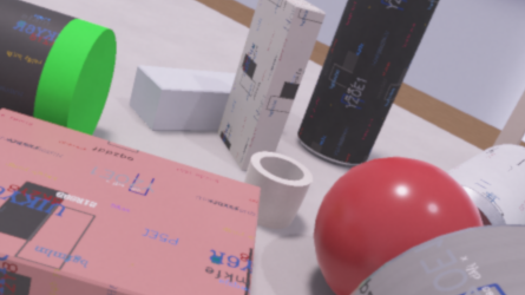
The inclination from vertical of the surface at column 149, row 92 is 0 deg.
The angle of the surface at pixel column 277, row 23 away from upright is 0 deg.
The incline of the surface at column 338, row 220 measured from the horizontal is 76 deg.
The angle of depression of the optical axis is 23 deg.
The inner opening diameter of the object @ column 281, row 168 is 2.3 centimetres.
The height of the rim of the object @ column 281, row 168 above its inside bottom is 2.2 centimetres.
